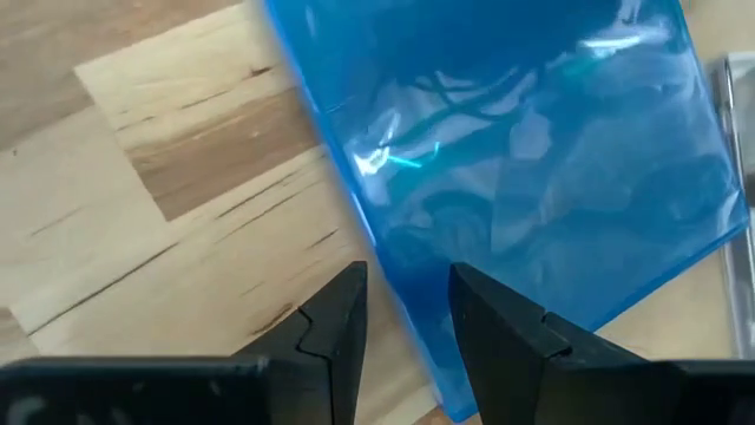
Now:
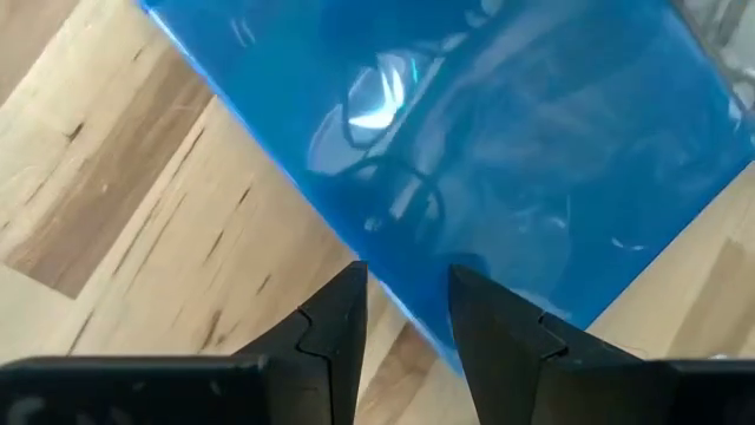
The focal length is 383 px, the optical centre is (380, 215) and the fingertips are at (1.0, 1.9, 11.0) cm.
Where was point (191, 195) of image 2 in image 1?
[323, 184]
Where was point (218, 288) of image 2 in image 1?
[302, 281]
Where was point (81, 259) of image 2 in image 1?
[197, 186]
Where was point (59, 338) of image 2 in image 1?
[136, 250]
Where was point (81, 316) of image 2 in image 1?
[166, 241]
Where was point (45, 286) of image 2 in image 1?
[149, 194]
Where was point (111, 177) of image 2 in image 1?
[265, 128]
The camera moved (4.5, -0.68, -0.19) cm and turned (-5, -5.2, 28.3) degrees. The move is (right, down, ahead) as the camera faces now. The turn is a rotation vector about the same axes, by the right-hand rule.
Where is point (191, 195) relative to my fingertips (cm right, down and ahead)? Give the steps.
Match in image 1: (323, 184)
Lens distortion: small
With the camera's turn undone = (323, 184) rotated by (5, 5.2, -28.3) degrees = (341, 174)
Shift in x = 341 − 191 = 150 px
Pixels from centre = 341 − 380 = -39 px
Depth = (focal length × move right − pixels from centre × move ahead) / shift = (383 × 4.5 − (-39) × (-0.19)) / 150 = (1723.5 − 7.41) / 150 = 1716.09 / 150 = 11.4 cm
Right of the camera = (x − centre x) × depth / focal length = (191 − 380) × 11.4 / 383 = -5.6 cm
Down from the camera = (y − centre y) × depth / focal length = (195 − 215) × 11.4 / 383 = -0.6 cm
Offset = (right, down, depth) − fingertips = (-5.6, -0.6, 11.4) − (1.0, 1.9, 11.0) = (-6.6, -2.5, 0.4) cm
Would closing now pinch that exact spot? no
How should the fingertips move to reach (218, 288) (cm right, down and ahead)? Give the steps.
Match in image 1: (302, 281)
Lens distortion: small
With the camera's turn undone = (302, 281) rotated by (5, 5.2, -28.3) degrees = (369, 268)
Shift in x = 369 − 218 = 151 px
Pixels from centre = 369 − 380 = -11 px
Depth = (focal length × move right − pixels from centre × move ahead) / shift = (383 × 4.5 − (-11) × (-0.19)) / 151 = (1723.5 − 2.09) / 151 = 1721.41 / 151 = 11.4 cm
Right of the camera = (x − centre x) × depth / focal length = (218 − 380) × 11.4 / 383 = -4.8 cm
Down from the camera = (y − centre y) × depth / focal length = (288 − 215) × 11.4 / 383 = 2.2 cm
Offset = (right, down, depth) − fingertips = (-4.8, 2.2, 11.4) − (1.0, 1.9, 11.0) = (-5.8, 0.3, 0.4) cm
Would closing now pinch that exact spot? no
